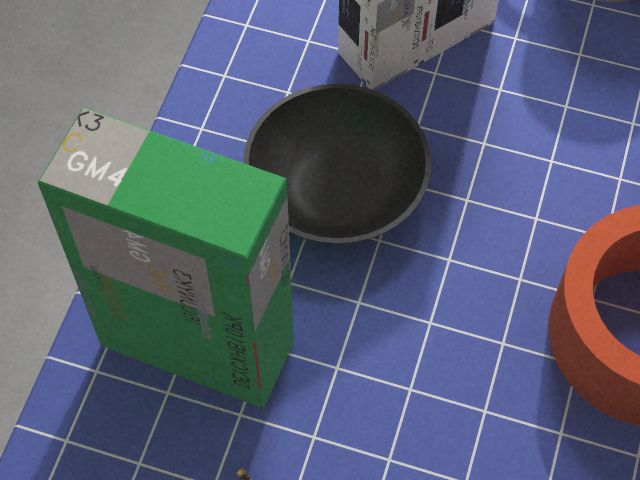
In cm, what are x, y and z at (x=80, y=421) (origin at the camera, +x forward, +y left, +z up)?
(62.8, 12.3, -9.3)

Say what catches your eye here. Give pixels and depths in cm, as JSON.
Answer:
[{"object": "bowl", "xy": [342, 161], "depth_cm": 69.8}]

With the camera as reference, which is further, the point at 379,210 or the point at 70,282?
the point at 70,282

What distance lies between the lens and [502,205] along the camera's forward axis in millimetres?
689

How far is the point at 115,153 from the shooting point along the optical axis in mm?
507

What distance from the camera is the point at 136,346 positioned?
0.626 meters

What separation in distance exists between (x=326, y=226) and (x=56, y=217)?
0.192m

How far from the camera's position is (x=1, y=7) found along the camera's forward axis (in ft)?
5.932

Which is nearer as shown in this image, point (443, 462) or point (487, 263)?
point (443, 462)

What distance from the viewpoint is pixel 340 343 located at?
2.129 ft

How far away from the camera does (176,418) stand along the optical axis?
0.629m

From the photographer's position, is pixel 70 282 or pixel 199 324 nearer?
pixel 199 324

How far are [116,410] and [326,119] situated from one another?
204 millimetres

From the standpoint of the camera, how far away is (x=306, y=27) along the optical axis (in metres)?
0.749

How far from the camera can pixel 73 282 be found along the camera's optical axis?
1.592 meters

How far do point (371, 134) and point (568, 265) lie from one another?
14.6 centimetres

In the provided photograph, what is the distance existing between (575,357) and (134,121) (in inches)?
46.64

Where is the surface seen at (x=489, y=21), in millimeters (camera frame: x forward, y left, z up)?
(746, -103, 133)
